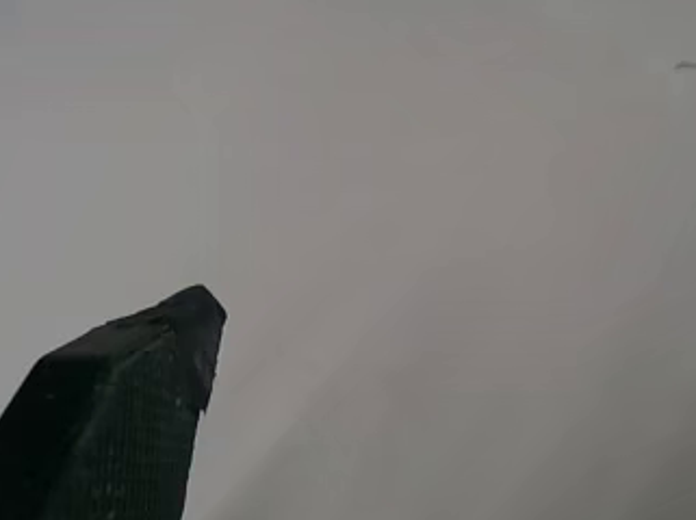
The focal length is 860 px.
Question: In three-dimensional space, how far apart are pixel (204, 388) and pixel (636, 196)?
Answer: About 0.13 meters.

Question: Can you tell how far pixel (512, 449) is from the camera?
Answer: It's about 0.15 meters away.

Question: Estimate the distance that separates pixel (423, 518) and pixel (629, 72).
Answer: Somewhere around 0.13 meters.

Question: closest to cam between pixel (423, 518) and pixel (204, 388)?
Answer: Looks like pixel (204, 388).

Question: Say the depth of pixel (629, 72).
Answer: The depth is 0.22 meters.

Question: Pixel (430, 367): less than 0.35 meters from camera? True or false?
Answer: true

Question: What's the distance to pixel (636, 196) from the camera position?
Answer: I'd estimate 0.19 meters.

